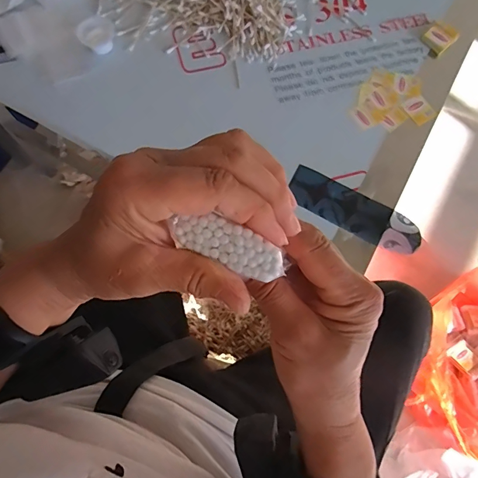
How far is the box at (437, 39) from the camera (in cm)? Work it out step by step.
Edges: (430, 51), (454, 29)
Physical size ≈ 5.3 cm
Size in the image = √((454 − 430)² + (51 − 29)²) = 33 px
Focal length ≈ 390 px
Depth = focal length × physical size ÷ size in the image = 390 × 5.3 ÷ 33 = 62.6 cm
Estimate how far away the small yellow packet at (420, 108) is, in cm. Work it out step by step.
Edges: (409, 98), (427, 121)
Physical size ≈ 4.6 cm
Size in the image = √((427 − 409)² + (121 − 98)²) = 29 px
Depth = focal length × physical size ÷ size in the image = 390 × 4.6 ÷ 29 = 61.9 cm
